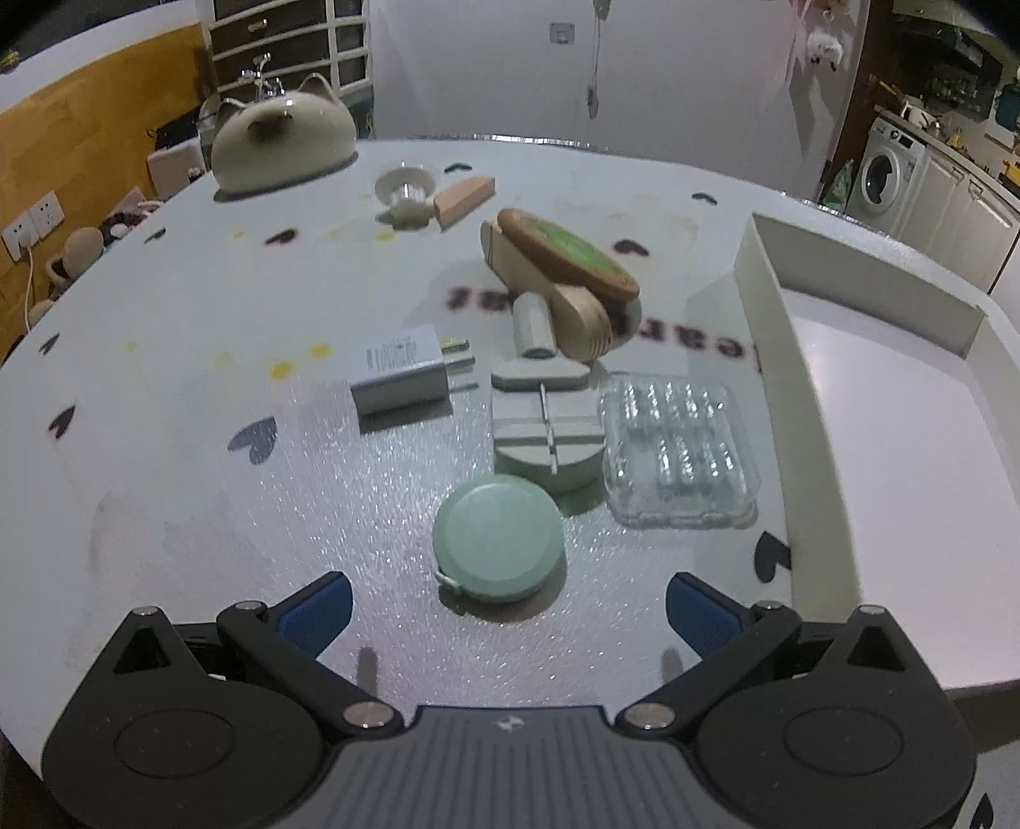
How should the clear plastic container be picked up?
Grip it gently by its opposite sides so the thin plastic doesn't get crushed.
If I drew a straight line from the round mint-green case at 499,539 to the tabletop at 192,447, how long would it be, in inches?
7.0 in
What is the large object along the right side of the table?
It's a shallow, open white box or tray with raised sides.
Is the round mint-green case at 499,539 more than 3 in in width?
nope
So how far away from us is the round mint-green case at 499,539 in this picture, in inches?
6.9 in
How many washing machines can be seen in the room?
Just one
